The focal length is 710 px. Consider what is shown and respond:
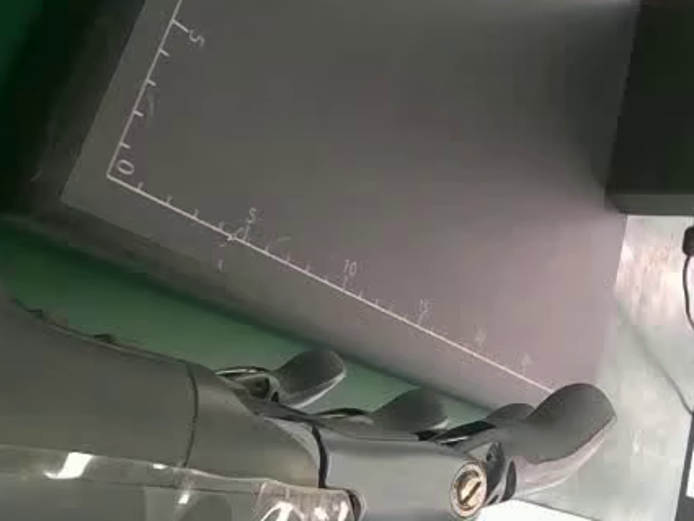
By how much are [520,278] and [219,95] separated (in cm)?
19.4

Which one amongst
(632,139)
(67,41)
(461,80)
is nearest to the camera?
(67,41)

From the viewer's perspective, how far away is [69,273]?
221 mm

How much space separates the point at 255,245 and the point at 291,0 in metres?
0.083

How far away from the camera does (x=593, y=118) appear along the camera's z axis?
1.321 feet

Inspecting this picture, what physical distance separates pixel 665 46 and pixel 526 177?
0.542ft

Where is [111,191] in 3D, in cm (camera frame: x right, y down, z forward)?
(-6.3, -1.9, 19.6)

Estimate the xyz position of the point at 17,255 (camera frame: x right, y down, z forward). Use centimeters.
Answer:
(-9.4, -0.2, 21.1)

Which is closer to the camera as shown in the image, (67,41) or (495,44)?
(67,41)

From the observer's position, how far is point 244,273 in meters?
0.230

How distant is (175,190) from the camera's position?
21.0 centimetres

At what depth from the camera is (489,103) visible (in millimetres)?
323

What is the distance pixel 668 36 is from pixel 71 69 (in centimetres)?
37.6

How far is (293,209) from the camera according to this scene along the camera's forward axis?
0.793 feet

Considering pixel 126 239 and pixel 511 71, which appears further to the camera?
pixel 511 71

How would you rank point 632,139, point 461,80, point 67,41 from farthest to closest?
point 632,139, point 461,80, point 67,41

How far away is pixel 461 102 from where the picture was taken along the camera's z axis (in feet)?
1.004

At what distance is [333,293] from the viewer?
0.260 meters

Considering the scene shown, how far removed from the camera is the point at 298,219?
244mm

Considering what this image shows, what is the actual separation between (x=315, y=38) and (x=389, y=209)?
0.072 meters

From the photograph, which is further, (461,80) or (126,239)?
(461,80)

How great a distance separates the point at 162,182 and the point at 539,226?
22.1 centimetres

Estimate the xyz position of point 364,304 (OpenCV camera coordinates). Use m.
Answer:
(0.008, 0.017, 0.271)
